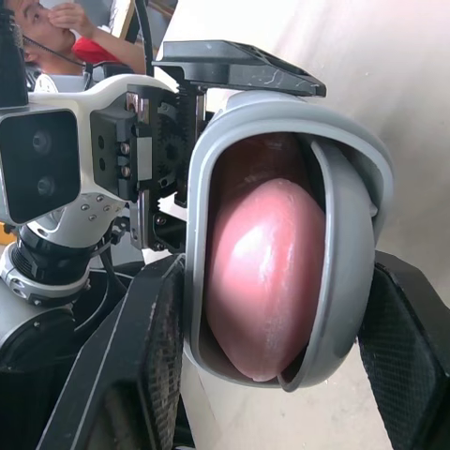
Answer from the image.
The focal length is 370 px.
The width across the pink soap bar at <262, 288> works out to 2 cm.
The longest measurement of the pink soap bar at <262, 288> is around 4 cm.
